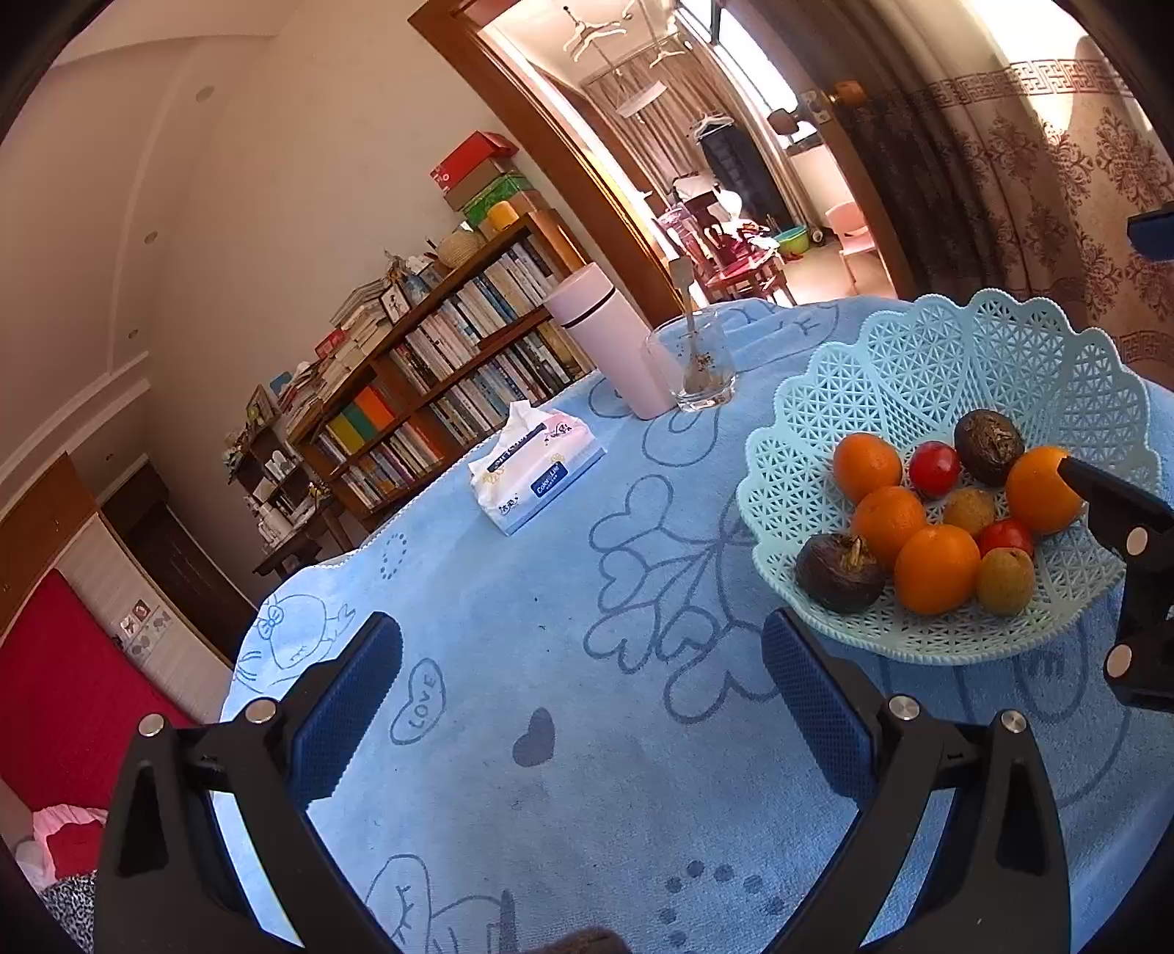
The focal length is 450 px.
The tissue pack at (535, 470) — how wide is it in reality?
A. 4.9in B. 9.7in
A. 4.9in
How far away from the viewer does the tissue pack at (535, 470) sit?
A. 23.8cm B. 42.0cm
B. 42.0cm
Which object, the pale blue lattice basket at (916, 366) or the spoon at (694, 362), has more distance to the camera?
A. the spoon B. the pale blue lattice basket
A. the spoon
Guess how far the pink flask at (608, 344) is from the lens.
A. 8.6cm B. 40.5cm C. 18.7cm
B. 40.5cm
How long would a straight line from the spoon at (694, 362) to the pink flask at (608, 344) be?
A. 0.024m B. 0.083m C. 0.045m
B. 0.083m
